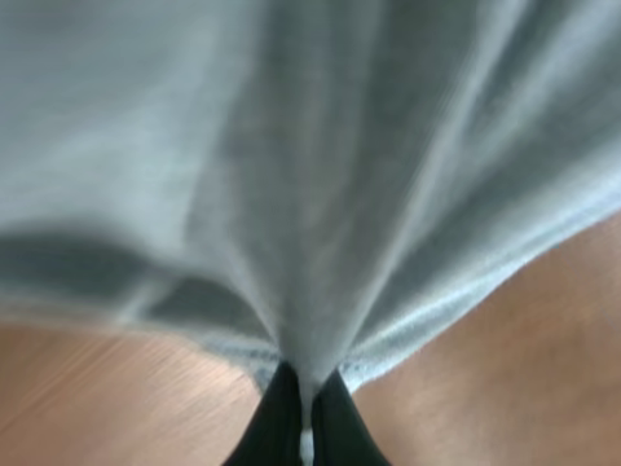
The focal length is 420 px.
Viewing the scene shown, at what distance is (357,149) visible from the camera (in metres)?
0.111

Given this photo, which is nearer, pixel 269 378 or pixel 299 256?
pixel 299 256

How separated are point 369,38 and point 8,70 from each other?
8.4 cm

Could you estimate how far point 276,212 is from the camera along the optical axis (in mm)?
121

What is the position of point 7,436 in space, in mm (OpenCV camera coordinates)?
(-130, 87, 178)

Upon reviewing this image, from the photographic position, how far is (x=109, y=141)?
110mm

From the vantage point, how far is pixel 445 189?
0.386 ft

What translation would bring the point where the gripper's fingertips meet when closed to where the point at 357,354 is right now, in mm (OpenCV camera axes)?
(17, 8, 50)

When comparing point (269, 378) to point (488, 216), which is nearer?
point (488, 216)

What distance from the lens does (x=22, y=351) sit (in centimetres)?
14.8

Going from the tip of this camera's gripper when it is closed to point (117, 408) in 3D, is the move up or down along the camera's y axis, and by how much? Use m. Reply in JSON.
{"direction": "down", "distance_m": 0.037}

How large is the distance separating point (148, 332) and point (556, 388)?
16.0 centimetres

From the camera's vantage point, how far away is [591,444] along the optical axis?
0.193 meters

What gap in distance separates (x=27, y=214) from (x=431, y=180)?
0.115m

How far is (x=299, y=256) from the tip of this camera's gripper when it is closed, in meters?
0.042

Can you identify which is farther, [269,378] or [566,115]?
[269,378]

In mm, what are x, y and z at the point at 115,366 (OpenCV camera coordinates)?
(-71, 49, 154)

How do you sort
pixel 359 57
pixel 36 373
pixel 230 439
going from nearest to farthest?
pixel 359 57 < pixel 36 373 < pixel 230 439

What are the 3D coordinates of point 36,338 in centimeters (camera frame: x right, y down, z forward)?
(-9.5, 3.6, 14.4)

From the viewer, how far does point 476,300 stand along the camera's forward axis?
0.453 ft

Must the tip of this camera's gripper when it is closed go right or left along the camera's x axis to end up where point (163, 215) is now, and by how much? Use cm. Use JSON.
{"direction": "left", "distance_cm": 4.2}

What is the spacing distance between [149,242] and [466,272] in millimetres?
97

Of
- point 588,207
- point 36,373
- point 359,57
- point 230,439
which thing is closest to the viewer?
point 359,57

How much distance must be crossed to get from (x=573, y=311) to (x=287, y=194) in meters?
0.107

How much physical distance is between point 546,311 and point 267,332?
0.313ft

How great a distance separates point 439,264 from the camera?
0.129 meters

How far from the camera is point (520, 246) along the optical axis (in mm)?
126
